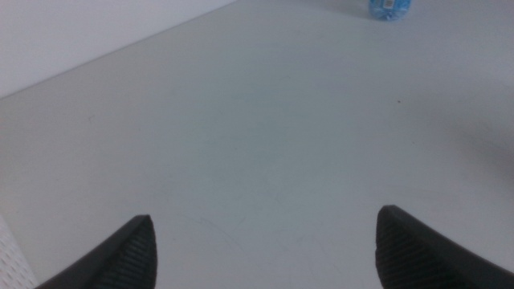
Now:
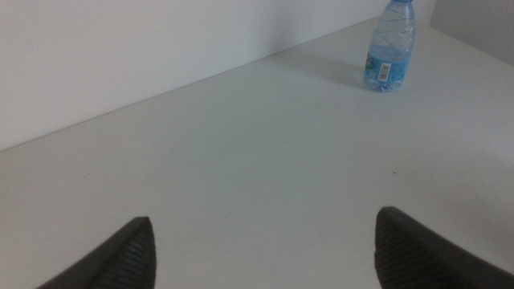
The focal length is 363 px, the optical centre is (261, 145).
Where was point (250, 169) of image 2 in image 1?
[255, 105]
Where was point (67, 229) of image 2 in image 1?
[80, 168]
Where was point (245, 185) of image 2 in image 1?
[251, 120]
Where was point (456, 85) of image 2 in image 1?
[464, 11]
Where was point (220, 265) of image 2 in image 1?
[231, 195]
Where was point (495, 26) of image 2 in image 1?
out of view
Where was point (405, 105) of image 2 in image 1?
[411, 33]
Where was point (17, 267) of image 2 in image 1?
[35, 206]
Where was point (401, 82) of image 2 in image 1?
[407, 9]
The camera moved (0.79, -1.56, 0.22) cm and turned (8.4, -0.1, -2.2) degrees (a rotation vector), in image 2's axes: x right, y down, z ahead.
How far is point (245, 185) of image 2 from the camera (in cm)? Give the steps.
In image 1: (251, 120)
Lens distortion: small
Corrected for the turn = (251, 120) rotated by (-8.4, 0.1, 2.2) degrees = (252, 173)
Parallax in y = 173 - 185 = -12 px
Pixels from centre = 173 - 145 = 28 px
Depth = (focal length * move down - pixels from centre * move ahead) / parallax = (363 * (-1.56) - 28 * 0.22) / (-12) = (-566.28 - 6.16) / (-12) = -572.44 / (-12) = 47.7 cm
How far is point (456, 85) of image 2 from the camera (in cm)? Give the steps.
In image 1: (464, 11)
Lens distortion: small
Corrected for the turn = (464, 11) rotated by (-8.4, 0.1, 2.2) degrees = (460, 76)
Parallax in y = 76 - 85 = -9 px, too small to triangulate
Depth ~ 59.9 cm
